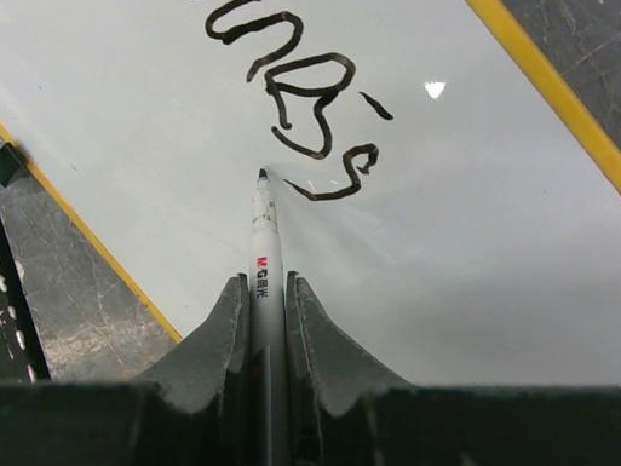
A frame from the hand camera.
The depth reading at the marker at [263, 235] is 16.0 cm.
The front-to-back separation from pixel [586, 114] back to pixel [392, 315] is 5.8 cm.
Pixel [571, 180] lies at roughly 14.6 cm from the camera.
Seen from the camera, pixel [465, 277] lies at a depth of 17.5 cm.
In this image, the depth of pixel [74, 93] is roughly 21.9 cm.
